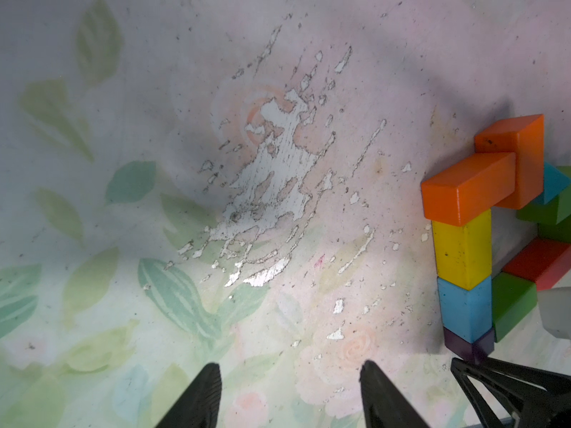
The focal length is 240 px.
Of pixel x=405, y=73 and the floral table covering located at x=65, y=259, the lower depth value goes to the floral table covering located at x=65, y=259.
From the lens, pixel x=299, y=207 is about 14.9 centimetres away.
Between pixel x=434, y=123 and pixel x=32, y=64, the one closer to the camera is pixel x=32, y=64.
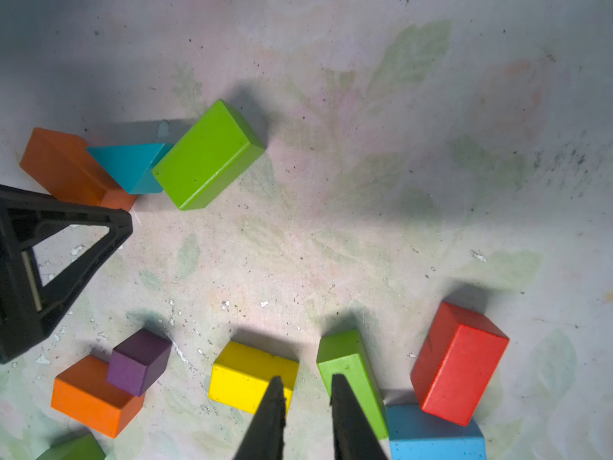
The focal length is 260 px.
From the lens, the purple cube located at x=138, y=362 is about 18.4 centimetres away.
Between pixel x=208, y=143 and the yellow block located at x=245, y=379, the one closer to the camera is pixel x=208, y=143.
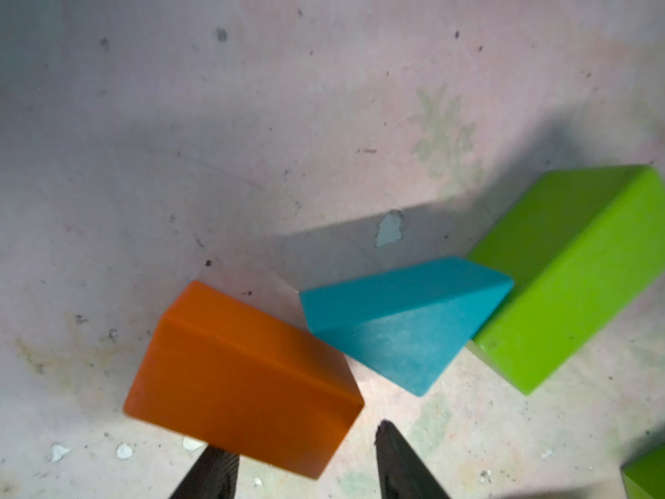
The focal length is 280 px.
From the lens, the green block located at x=577, y=277 is about 7.9 centimetres away.
Between pixel x=478, y=193 and pixel x=571, y=390, the one closer to the camera is pixel x=478, y=193.
